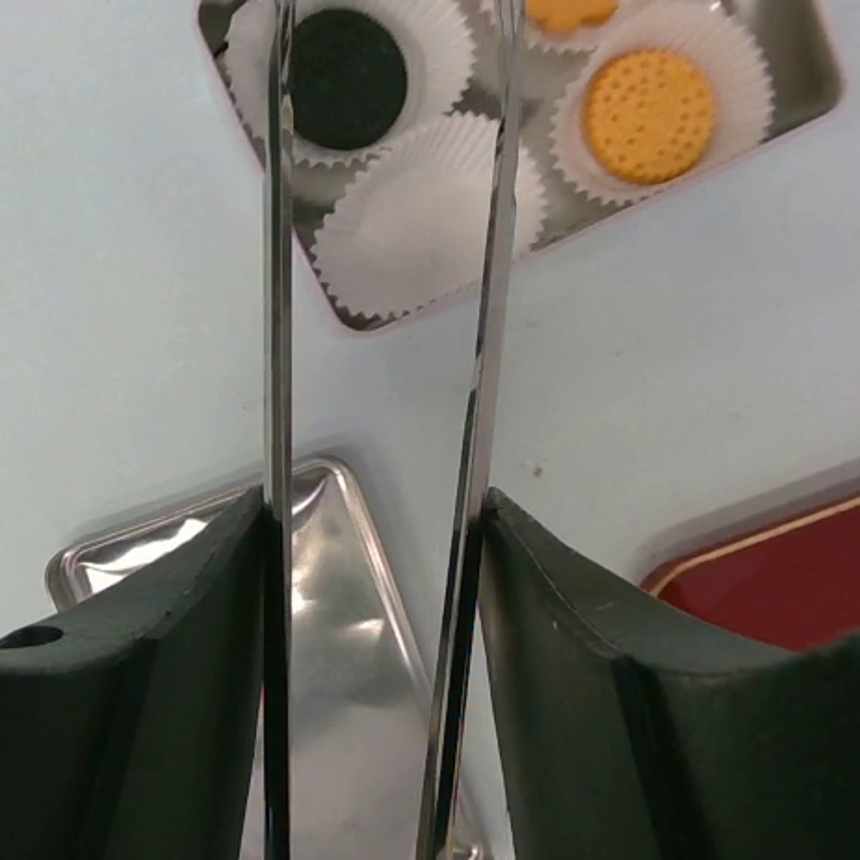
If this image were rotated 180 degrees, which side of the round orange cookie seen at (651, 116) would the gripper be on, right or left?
Right
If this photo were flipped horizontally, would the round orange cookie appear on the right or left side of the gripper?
Left
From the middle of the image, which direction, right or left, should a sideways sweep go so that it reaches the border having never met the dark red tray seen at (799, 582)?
Left
